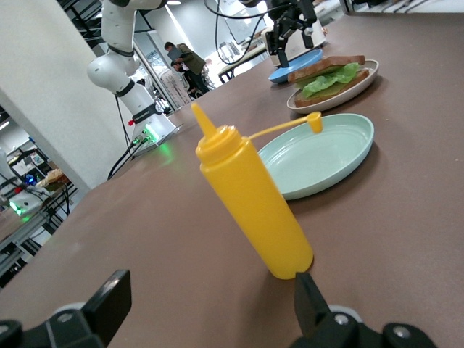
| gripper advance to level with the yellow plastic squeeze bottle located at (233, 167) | 0.07 meters |
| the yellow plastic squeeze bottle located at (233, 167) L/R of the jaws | right |
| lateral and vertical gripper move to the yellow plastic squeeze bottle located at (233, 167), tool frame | right 0.01 meters; up 0.06 meters |
